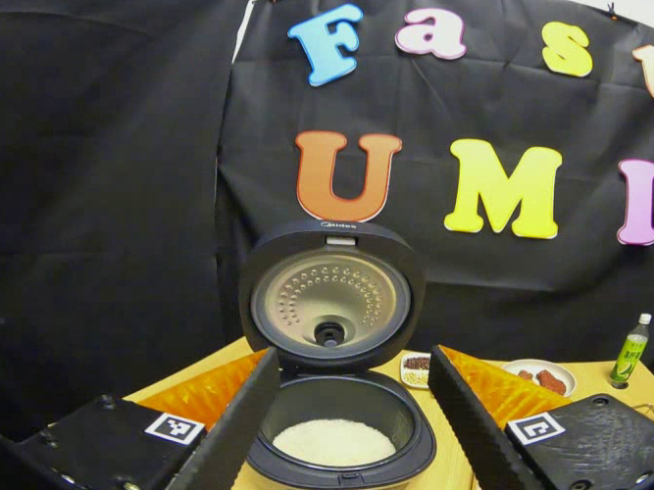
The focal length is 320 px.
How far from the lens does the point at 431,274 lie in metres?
0.82

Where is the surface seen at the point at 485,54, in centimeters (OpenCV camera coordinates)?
(47.3, -66.1, 69.5)

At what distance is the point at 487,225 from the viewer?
30.09 inches

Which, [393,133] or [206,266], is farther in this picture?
[206,266]

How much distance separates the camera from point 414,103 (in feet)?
2.57

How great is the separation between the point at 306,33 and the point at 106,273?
42.08 inches

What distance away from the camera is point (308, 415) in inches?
15.31

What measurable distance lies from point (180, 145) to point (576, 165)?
3.909ft

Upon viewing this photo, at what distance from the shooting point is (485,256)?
0.77 metres

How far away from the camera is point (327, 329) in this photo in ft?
1.31

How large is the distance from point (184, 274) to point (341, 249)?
0.78 meters

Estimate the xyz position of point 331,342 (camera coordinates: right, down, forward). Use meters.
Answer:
(0.004, 0.150, 0.405)

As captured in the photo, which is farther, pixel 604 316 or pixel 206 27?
pixel 206 27

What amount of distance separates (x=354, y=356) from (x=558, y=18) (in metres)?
1.34

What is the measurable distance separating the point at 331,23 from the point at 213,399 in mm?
1163

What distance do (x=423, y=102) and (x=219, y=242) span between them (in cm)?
81.3

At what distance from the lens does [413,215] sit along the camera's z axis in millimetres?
818

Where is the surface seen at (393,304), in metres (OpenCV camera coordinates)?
(0.083, 0.087, 0.387)

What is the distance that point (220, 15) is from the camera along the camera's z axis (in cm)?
77.7

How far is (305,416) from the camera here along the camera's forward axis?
1.268ft
